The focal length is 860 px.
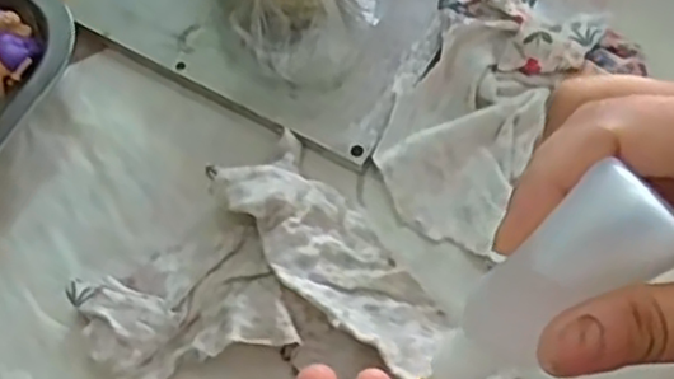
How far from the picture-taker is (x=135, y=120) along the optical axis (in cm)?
40.5

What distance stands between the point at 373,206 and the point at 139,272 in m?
0.104

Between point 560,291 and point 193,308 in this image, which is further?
point 193,308

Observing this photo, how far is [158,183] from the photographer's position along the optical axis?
38.9 cm

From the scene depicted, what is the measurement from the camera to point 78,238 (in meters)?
0.378

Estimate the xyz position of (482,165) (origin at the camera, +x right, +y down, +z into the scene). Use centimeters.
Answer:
(6.3, -1.0, 37.4)

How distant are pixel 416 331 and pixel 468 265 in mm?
45

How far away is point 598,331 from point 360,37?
0.211m

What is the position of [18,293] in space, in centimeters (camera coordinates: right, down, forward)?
(-13.7, 4.5, 36.6)

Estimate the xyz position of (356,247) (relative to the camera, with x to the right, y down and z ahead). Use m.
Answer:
(0.008, 0.025, 0.364)

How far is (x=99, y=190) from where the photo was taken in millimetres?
389

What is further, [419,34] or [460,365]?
[419,34]

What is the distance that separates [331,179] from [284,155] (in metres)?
0.024

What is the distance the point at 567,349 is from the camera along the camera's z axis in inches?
8.77

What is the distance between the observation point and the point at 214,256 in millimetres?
358

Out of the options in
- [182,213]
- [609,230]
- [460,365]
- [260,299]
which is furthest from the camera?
[182,213]

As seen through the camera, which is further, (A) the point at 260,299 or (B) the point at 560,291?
(A) the point at 260,299

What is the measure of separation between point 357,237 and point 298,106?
6.8cm

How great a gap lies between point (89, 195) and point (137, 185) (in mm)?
22

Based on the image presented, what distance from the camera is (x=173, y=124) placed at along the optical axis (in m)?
0.401

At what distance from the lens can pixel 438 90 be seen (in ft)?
1.299

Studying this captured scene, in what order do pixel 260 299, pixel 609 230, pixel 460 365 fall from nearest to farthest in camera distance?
1. pixel 609 230
2. pixel 460 365
3. pixel 260 299

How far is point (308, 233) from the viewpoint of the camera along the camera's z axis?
1.169 feet
